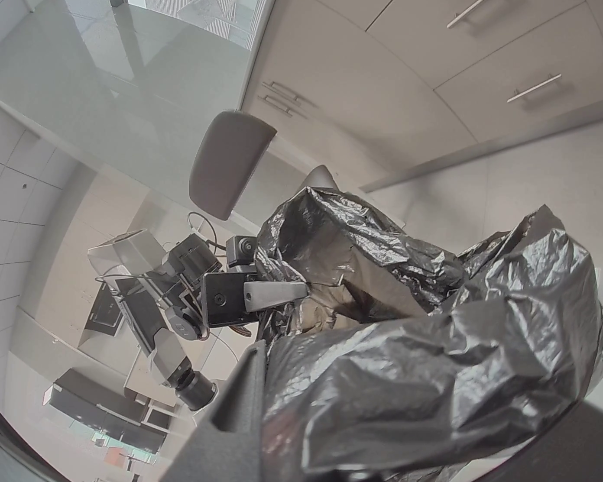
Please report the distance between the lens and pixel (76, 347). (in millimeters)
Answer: ~1798 millimeters
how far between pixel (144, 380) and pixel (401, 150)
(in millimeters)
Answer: ~3241 millimeters
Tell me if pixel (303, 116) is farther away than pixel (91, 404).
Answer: Nope
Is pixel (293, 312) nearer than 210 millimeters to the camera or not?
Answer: Yep
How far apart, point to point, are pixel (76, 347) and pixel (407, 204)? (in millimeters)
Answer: ~3688 millimeters
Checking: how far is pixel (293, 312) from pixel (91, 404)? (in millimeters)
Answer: ~3610 millimeters
